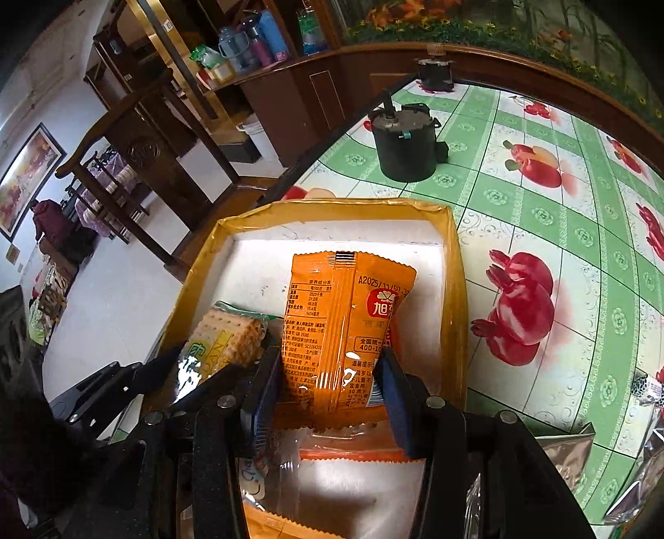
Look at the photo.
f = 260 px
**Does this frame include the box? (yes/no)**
Yes.

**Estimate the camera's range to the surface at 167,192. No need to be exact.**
619 mm.

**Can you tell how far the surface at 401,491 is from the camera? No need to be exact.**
106 mm.

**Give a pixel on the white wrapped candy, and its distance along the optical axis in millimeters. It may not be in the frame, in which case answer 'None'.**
None

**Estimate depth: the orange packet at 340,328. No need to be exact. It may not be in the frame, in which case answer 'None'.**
108 mm.

